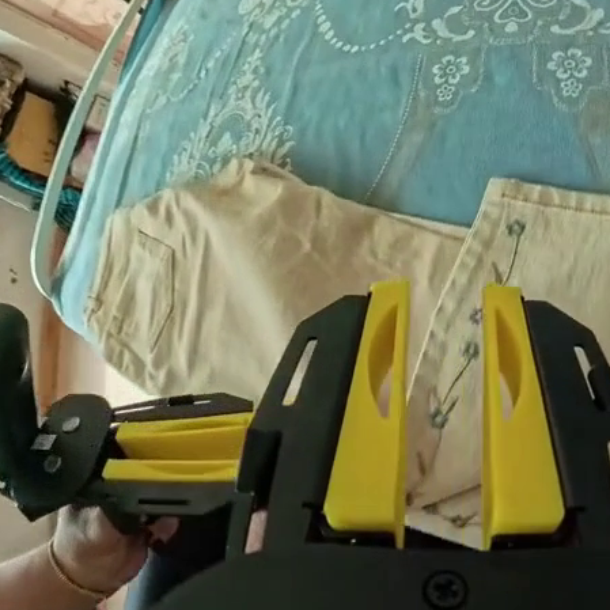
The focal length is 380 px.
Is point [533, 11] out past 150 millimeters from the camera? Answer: yes
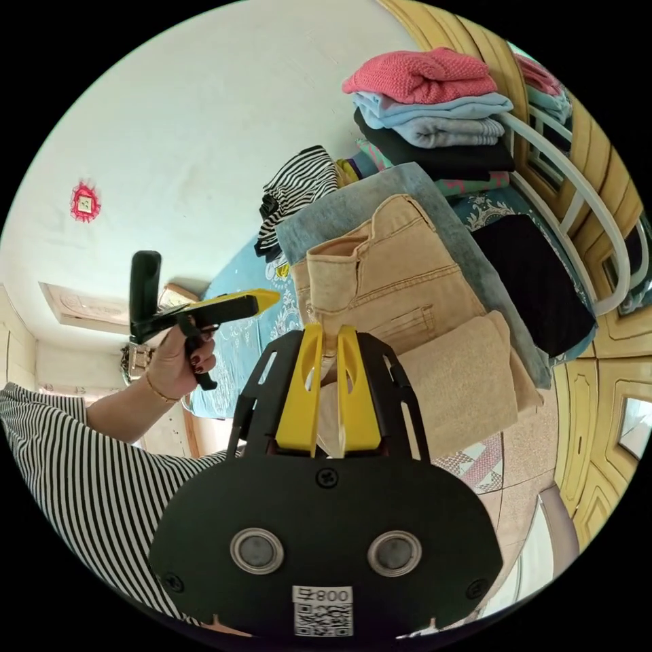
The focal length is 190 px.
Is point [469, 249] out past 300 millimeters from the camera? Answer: no
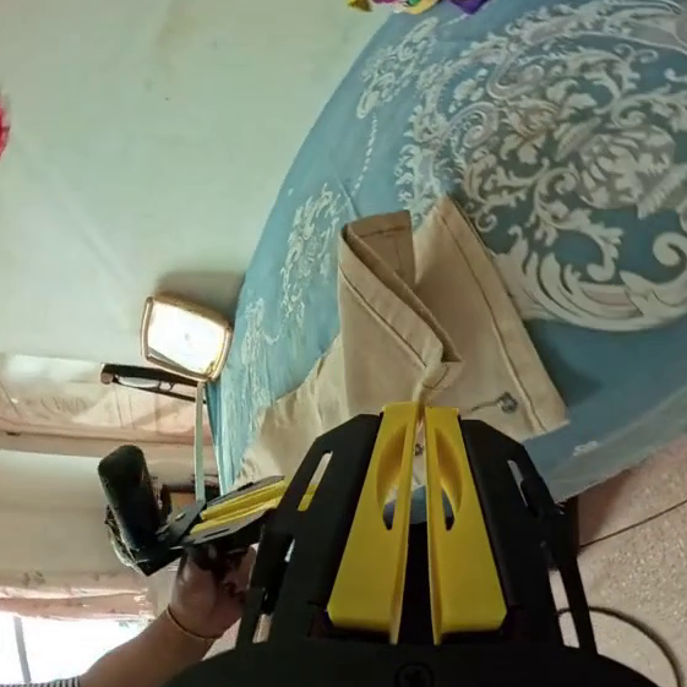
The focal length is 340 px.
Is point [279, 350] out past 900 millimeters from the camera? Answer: no
